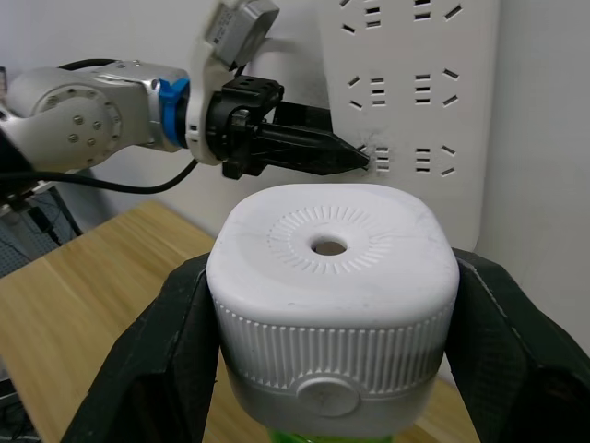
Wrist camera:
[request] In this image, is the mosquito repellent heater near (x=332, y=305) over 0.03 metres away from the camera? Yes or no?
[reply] yes
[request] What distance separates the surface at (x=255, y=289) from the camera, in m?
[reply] around 0.070 metres
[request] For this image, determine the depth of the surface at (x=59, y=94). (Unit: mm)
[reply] around 217 millimetres
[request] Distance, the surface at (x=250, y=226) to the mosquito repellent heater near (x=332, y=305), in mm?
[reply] around 35 millimetres
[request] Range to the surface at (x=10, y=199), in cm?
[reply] around 22.3 centimetres
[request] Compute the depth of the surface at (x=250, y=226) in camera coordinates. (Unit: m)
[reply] around 0.091 metres
